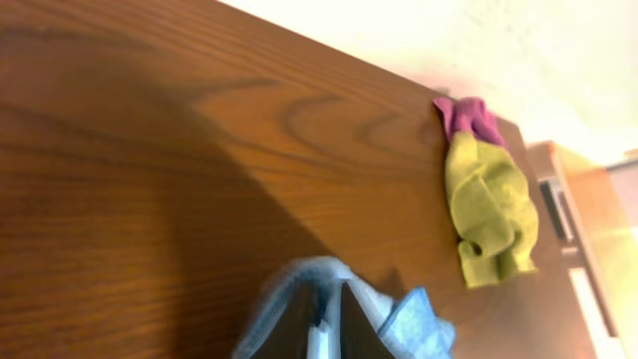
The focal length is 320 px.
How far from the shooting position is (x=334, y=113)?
0.344 metres

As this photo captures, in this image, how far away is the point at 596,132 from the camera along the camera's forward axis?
1.168 m

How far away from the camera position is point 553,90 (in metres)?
0.698

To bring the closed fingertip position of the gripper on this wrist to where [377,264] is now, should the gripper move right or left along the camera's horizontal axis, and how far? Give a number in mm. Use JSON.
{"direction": "right", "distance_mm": 56}

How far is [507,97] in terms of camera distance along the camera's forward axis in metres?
0.676

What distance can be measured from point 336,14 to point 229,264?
280 mm

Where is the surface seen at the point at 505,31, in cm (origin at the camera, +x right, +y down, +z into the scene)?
(25.7, -20.7, 44.6)

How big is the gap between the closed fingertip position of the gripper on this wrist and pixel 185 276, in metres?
0.130

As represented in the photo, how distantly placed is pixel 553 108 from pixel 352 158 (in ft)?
2.434

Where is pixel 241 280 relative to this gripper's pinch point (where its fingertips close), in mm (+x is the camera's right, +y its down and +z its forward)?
(-53, 34, 123)

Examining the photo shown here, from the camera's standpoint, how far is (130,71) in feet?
0.683

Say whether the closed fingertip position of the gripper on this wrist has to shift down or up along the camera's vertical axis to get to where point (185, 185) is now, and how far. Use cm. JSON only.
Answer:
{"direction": "up", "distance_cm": 3.0}

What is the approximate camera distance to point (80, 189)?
17.1cm

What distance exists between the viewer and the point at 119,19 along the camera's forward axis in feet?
0.700

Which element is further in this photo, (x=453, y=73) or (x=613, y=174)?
(x=613, y=174)

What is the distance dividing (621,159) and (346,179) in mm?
2350

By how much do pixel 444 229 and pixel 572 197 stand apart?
3.126ft

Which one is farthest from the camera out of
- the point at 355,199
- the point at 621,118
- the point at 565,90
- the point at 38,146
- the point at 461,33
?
the point at 621,118

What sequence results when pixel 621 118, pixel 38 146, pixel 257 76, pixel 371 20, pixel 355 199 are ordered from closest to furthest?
pixel 38 146 → pixel 257 76 → pixel 355 199 → pixel 371 20 → pixel 621 118

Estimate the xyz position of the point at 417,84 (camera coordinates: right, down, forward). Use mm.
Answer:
(154, -154, 517)

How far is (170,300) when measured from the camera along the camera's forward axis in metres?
0.185

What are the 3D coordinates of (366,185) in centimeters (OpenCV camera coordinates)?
(4.8, 0.6, 34.3)

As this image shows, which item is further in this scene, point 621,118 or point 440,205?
point 621,118

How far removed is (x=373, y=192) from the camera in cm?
34.9

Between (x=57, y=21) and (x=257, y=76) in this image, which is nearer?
(x=57, y=21)

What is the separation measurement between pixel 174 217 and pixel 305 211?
10.8cm

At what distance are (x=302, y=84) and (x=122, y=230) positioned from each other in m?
0.210
